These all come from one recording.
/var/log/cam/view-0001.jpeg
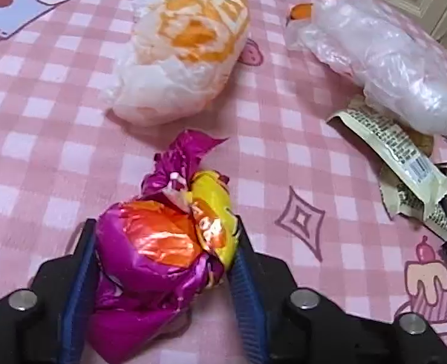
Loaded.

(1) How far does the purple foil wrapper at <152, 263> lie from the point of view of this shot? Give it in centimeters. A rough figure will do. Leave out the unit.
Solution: 10
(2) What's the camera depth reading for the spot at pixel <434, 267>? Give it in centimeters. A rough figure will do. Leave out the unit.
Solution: 17
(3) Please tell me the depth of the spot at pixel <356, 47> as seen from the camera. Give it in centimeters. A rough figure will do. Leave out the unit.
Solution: 17
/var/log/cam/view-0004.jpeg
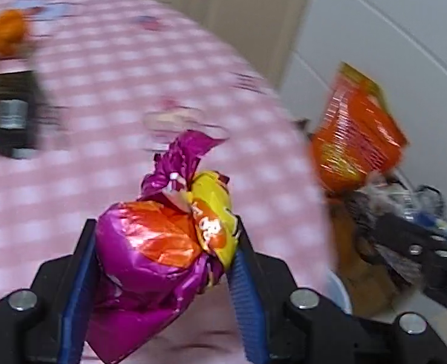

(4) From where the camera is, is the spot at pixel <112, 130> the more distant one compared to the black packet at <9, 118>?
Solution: yes
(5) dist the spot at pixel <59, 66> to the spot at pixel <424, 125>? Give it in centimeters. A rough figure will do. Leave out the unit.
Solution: 84
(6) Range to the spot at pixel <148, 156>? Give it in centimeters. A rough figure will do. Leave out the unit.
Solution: 23
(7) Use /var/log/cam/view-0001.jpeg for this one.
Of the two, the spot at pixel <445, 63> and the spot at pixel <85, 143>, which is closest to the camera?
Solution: spot at pixel <85, 143>
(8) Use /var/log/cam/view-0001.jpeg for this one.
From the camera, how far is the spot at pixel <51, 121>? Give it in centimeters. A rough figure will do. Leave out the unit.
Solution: 14
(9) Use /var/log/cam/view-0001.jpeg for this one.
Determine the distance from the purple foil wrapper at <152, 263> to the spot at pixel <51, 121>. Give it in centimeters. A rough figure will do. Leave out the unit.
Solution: 9
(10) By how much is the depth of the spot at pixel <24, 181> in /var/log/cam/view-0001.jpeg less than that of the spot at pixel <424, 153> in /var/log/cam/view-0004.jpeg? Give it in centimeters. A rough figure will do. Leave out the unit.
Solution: 71
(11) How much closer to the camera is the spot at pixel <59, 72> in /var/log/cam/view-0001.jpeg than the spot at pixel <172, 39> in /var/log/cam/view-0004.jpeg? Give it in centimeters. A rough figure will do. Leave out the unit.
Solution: 16
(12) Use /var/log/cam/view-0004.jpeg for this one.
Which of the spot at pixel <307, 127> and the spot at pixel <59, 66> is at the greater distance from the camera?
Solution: spot at pixel <307, 127>
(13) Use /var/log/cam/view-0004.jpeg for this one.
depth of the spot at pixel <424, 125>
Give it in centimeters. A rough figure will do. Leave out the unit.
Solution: 82
